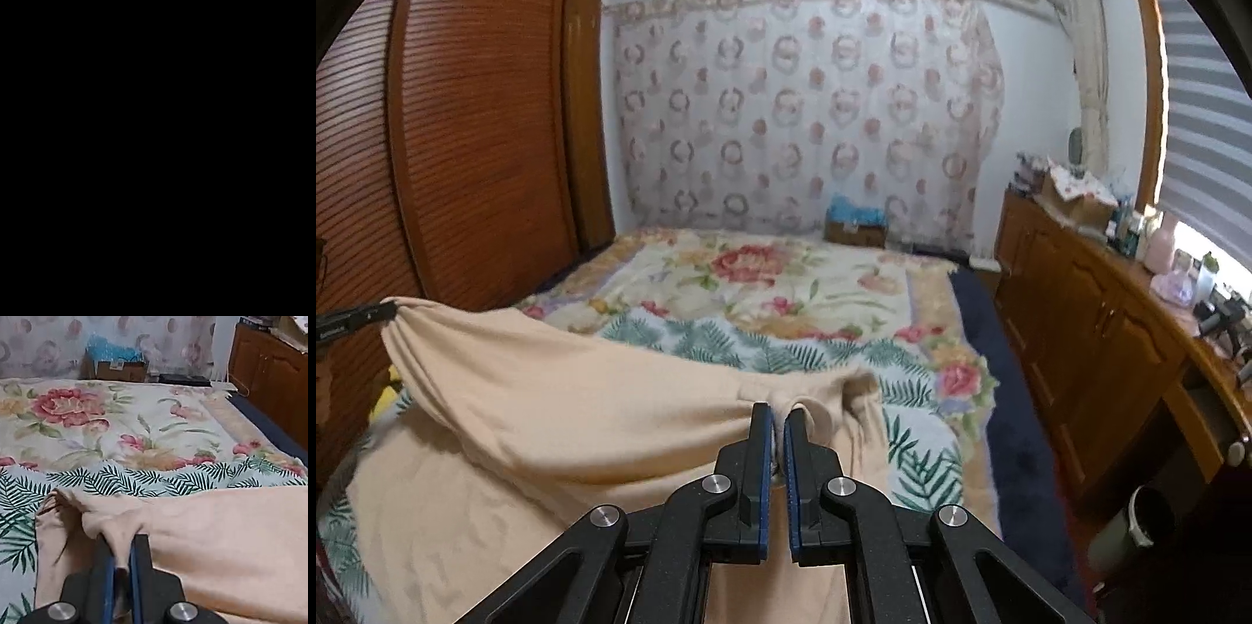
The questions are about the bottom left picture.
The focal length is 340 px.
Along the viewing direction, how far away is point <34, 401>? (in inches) It's roughly 45.6 in from the lens.
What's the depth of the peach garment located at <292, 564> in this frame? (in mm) Roughly 149 mm from the viewpoint.
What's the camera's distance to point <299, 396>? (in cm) It's 174.4 cm away.
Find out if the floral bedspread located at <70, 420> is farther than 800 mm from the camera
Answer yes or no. Yes.
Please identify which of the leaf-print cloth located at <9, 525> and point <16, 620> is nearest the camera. I'd say point <16, 620>.
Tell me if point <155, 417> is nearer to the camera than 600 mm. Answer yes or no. No.
